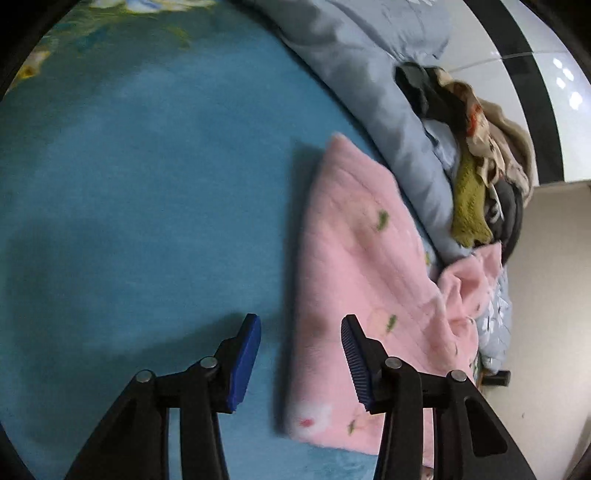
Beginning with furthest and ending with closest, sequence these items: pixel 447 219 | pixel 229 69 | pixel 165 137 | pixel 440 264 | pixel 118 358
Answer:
1. pixel 440 264
2. pixel 447 219
3. pixel 229 69
4. pixel 165 137
5. pixel 118 358

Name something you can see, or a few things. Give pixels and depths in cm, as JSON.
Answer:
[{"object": "bed cover", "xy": [147, 184], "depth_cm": 11.0}, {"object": "pink fleece garment", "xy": [354, 273], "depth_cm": 16.7}]

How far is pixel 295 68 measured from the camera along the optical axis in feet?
0.632

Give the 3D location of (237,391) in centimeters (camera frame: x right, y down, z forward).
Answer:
(-2.2, 4.8, 7.0)

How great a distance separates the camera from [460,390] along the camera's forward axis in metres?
0.057

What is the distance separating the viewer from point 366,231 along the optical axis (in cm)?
16.6

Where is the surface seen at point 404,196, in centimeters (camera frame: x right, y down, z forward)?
(14.9, -8.8, 28.9)

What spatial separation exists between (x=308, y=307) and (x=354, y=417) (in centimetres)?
10.3

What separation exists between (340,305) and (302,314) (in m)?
0.026

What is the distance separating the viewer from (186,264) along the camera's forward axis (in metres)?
0.122

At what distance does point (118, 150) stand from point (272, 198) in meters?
0.117

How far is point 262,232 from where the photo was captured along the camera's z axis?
15.5 cm

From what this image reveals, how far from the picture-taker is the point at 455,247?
328 mm

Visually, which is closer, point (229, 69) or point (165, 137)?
point (165, 137)

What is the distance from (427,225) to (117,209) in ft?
1.219

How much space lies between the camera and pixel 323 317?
0.482 ft

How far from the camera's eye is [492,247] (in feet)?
1.209

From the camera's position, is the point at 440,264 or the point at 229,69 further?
the point at 440,264
